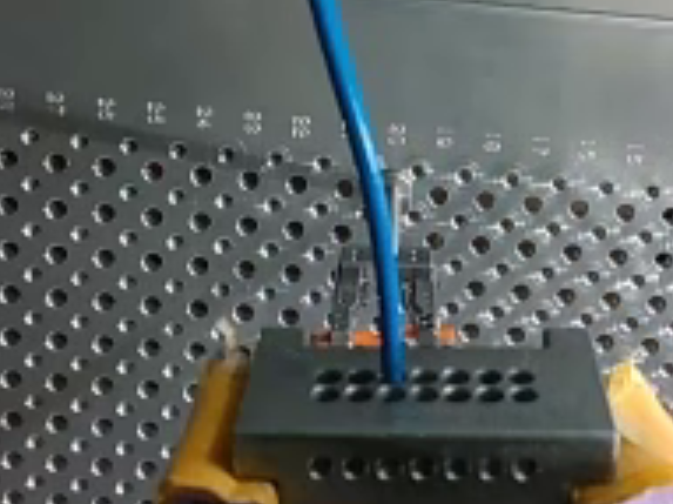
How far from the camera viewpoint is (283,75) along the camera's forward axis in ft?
1.419

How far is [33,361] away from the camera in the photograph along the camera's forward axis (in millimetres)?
481

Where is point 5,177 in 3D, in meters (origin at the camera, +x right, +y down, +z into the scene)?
(-0.137, -0.031, 0.452)

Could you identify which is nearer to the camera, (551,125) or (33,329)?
(551,125)

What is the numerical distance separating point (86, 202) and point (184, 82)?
6.7 cm

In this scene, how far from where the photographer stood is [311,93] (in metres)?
0.434

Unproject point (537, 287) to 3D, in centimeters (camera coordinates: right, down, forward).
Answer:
(8.7, 1.5, 45.4)

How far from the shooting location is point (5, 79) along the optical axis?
0.439 metres

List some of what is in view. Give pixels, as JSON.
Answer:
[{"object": "grey connector", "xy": [428, 407]}]

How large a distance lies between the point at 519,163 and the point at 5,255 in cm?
22.2

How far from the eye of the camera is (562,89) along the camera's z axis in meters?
0.428

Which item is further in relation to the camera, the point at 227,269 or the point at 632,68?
the point at 227,269

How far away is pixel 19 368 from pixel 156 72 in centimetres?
14.7

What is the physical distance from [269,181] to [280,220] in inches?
0.68

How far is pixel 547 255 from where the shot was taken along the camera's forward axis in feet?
1.475

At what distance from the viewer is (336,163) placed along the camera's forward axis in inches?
17.42

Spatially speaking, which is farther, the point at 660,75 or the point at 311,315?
the point at 311,315

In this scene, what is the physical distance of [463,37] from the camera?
0.423 meters
